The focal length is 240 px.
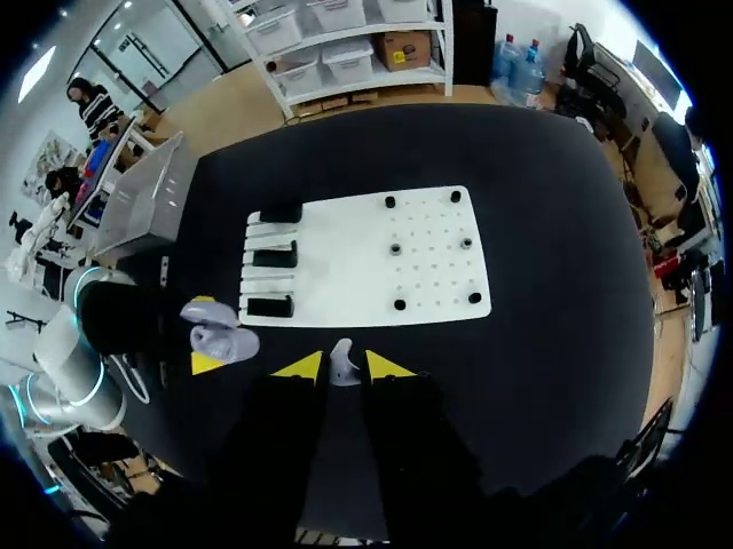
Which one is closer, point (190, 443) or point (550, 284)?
point (550, 284)

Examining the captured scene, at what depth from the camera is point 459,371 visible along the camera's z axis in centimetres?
21.8

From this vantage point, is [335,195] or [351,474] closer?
[351,474]

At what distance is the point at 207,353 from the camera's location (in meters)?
0.14

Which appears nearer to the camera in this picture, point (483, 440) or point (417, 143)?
point (483, 440)

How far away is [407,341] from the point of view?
0.24m

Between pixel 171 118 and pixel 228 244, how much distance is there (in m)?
3.73

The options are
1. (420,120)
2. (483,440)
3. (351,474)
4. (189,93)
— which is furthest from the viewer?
(189,93)

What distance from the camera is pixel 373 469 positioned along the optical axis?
0.671 ft

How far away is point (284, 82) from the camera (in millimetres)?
1173

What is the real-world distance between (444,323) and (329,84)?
64.67 inches

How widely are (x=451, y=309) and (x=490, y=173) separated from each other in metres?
0.19

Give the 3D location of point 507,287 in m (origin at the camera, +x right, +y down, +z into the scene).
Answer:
(0.172, 0.023, 0.228)

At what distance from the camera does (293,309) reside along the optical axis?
0.26 m

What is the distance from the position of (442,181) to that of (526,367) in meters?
0.24

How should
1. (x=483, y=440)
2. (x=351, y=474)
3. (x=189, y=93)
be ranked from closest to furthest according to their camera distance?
(x=483, y=440) < (x=351, y=474) < (x=189, y=93)

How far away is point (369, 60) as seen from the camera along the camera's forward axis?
1.05m

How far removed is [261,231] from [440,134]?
0.949 feet

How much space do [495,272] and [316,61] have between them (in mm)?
1563

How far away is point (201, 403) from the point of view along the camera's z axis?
0.880 feet

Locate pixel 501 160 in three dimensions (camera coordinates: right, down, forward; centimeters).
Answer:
(20.6, -14.7, 26.7)

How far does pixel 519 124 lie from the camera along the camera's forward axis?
0.907 feet

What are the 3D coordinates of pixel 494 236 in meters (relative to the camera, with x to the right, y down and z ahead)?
(0.164, -0.035, 0.245)
